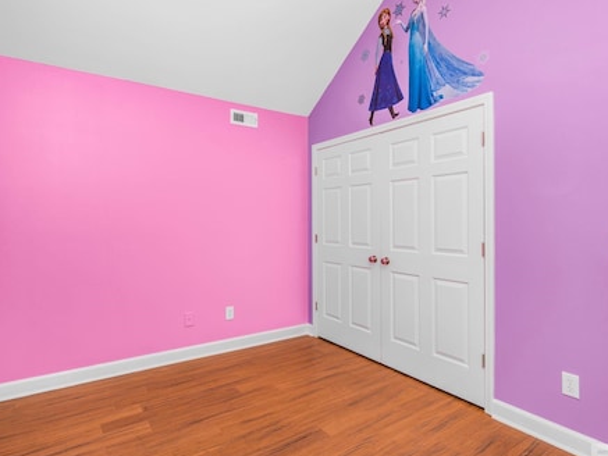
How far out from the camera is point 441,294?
2.59 meters

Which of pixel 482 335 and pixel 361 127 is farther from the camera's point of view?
pixel 361 127

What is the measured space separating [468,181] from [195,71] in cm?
241

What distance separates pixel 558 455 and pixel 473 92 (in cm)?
220

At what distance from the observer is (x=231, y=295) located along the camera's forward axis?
3.38 meters

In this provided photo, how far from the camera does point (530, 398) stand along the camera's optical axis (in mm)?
2105

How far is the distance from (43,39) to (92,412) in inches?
103

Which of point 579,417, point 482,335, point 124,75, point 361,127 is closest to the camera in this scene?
point 579,417

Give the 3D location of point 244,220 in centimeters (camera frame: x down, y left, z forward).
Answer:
(-8, 63, 346)

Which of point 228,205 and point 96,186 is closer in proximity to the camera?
point 96,186

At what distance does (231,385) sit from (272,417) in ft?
1.78

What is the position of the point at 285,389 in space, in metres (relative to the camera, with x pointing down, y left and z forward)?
(1.22, 0.15, 2.57)

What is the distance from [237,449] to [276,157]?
268 cm

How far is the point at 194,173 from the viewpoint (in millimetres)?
3153

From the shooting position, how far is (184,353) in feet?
10.0

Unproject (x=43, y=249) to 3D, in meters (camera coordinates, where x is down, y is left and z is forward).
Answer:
(0.16, 1.96, 2.47)

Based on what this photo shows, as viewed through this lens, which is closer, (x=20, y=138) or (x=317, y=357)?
(x=20, y=138)

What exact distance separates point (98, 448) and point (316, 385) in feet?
4.84

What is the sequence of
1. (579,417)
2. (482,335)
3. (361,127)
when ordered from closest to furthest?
(579,417)
(482,335)
(361,127)

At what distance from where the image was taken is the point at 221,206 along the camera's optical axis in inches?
131

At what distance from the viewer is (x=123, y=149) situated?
278 cm

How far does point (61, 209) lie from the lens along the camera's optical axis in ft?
8.32

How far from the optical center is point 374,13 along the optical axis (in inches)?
122
